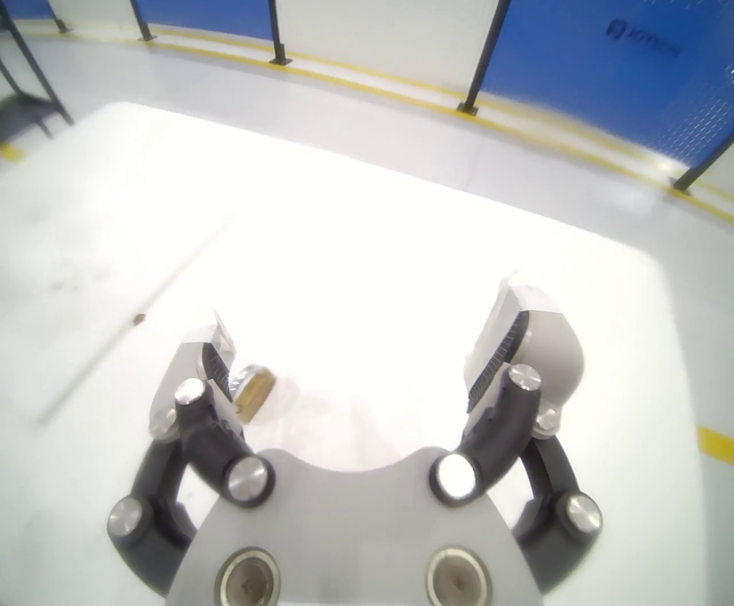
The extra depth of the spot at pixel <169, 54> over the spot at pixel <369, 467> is 1829 millimetres.
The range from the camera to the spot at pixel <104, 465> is 206 millimetres.
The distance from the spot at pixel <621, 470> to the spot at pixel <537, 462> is 262 millimetres.
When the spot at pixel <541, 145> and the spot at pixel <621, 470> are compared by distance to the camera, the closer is the spot at pixel <621, 470>.
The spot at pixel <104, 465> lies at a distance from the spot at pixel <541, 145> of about 2216 millimetres.
